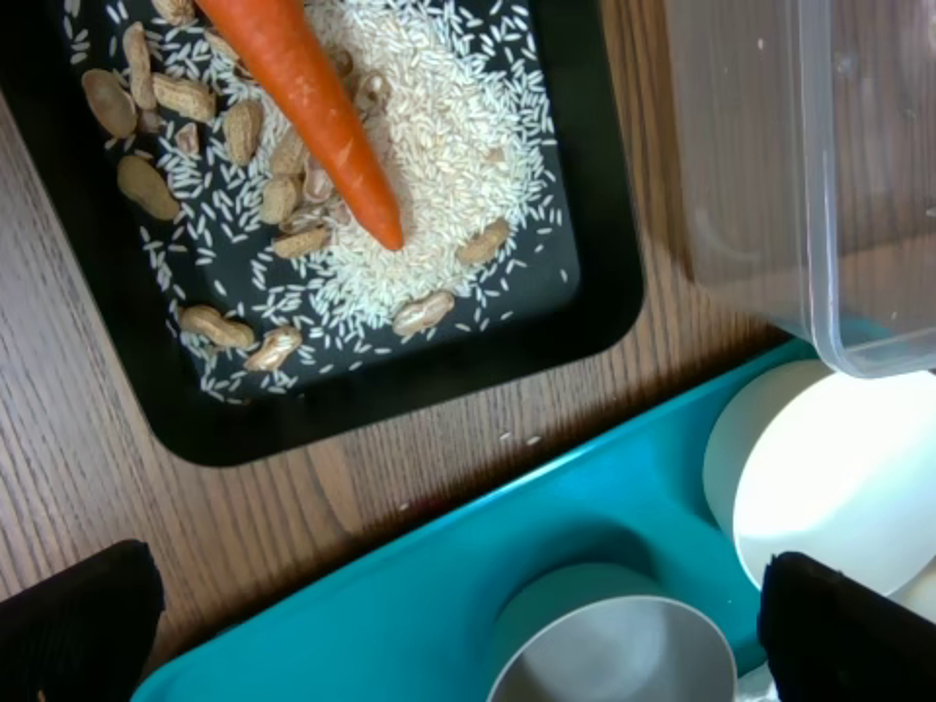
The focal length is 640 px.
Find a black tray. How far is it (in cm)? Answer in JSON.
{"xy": [595, 293], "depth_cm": 26.6}
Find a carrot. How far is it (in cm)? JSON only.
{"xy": [314, 108], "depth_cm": 20.8}
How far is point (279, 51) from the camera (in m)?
0.201
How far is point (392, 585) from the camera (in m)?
0.296
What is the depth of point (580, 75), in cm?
23.0
